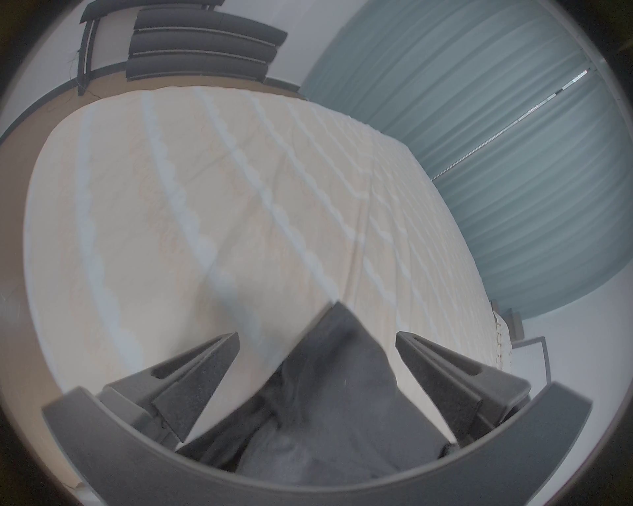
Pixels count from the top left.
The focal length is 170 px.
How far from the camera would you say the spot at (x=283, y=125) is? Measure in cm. It's 23.2 centimetres away.
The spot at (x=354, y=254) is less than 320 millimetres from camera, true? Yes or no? Yes
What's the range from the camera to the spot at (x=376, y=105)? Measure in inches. About 44.7 inches.
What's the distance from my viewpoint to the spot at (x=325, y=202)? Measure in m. 0.211 metres from the camera.
